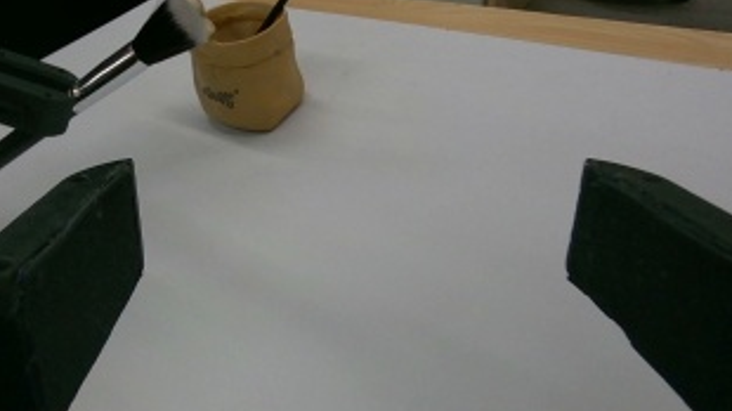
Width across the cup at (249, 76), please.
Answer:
3.1 inches
